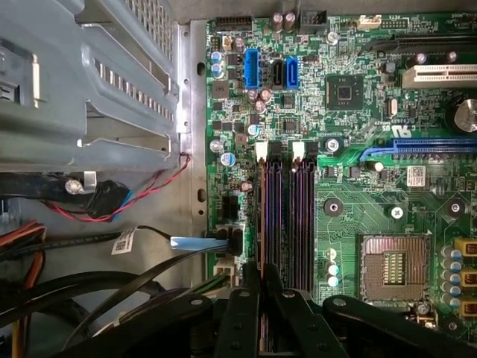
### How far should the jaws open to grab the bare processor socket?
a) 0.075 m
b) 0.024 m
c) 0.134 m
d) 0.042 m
d

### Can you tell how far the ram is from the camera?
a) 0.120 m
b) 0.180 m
b

